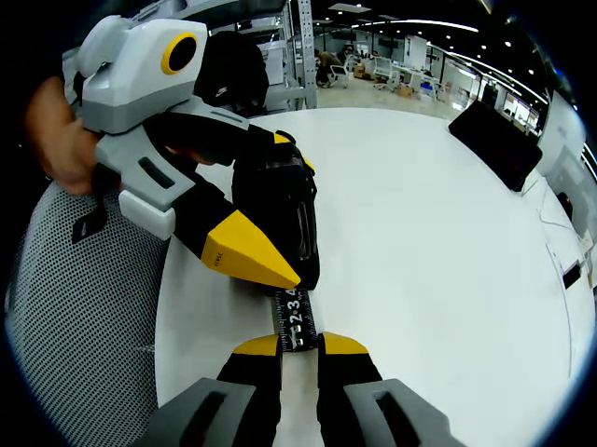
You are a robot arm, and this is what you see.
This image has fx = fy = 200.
Which has more distance from the camera: the case at (280,214) or the point at (220,250)?
That would be the case at (280,214).
How far does the camera sit from the point at (359,79)? Report lengths in cm.
Looks like 292.2 cm.
I want to know how far the point at (323,84) is from the camera. Report lengths in cm.
272.7 cm or so.
Need depth of the point at (448,325) from the camera. Report lengths in cm.
Somewhere near 11.9 cm.
What's the distance between the case at (280,214) and the point at (401,157)? Report lengths in cm.
Just about 23.2 cm.
The point at (214,367) and the point at (448,325): distance? Report lengths in cm.
Looks like 19.2 cm.
Say which is more distant from the camera: the point at (401,157) or the point at (214,367).
Looks like the point at (401,157).
Is the camera more than 5.4 cm away from the point at (320,331)? (yes/no)
yes
